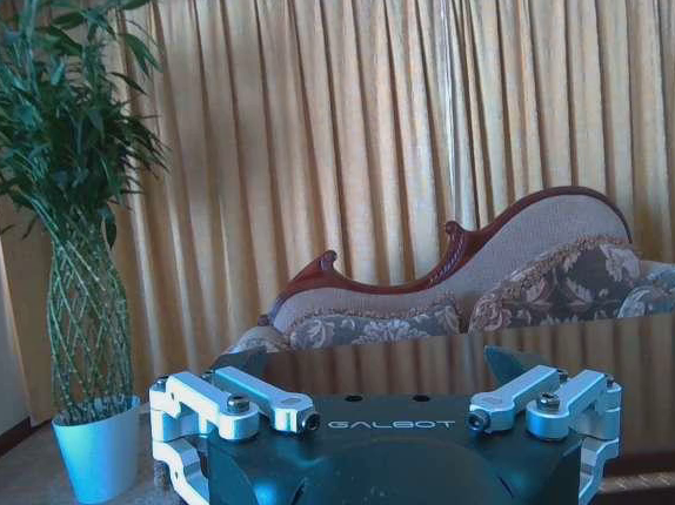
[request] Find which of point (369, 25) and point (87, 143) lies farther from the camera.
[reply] point (369, 25)
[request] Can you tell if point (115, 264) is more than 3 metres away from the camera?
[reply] nope
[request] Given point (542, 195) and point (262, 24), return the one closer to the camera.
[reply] point (542, 195)
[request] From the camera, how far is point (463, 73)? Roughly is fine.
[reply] 2.5 metres
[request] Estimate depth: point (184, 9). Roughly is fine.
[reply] 2.5 metres
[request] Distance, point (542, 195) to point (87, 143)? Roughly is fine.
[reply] 1.9 metres
